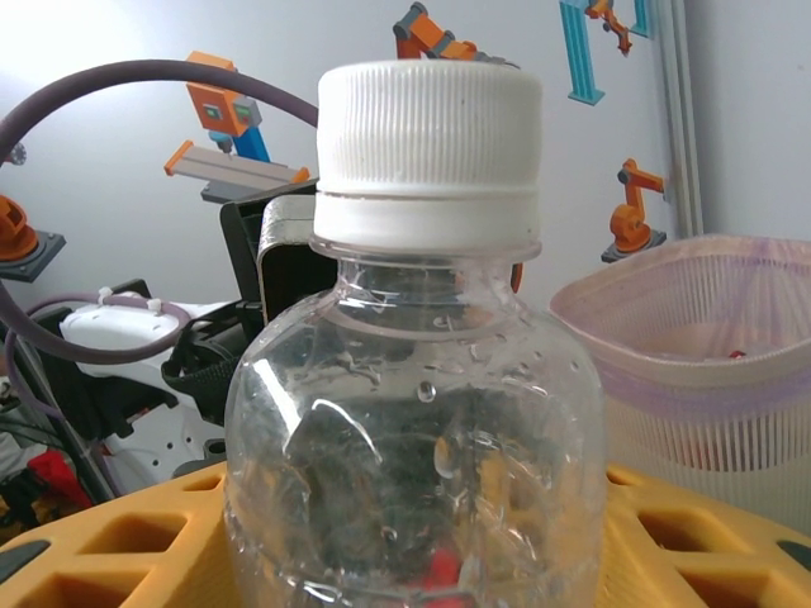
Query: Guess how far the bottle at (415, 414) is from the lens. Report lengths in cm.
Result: 6.1 centimeters.
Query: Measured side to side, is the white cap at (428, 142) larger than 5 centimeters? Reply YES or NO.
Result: NO.
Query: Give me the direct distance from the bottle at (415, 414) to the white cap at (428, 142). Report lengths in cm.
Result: 3.2 centimeters.
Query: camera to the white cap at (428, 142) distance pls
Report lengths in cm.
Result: 5.8 centimeters.
